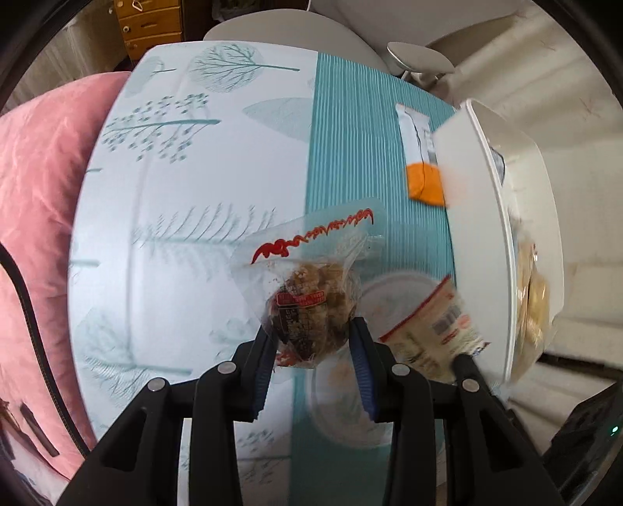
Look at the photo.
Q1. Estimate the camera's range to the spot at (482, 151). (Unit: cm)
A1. The spot at (482, 151) sits about 16.8 cm away.

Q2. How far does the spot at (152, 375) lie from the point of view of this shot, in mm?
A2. I'd say 157 mm.

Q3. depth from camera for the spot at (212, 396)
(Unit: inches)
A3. 2.4 in.

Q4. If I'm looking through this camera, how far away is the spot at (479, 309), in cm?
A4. Roughly 20.4 cm.

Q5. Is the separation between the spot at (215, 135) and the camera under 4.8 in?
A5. nope

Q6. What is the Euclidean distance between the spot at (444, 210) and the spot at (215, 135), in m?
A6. Roughly 0.258 m.

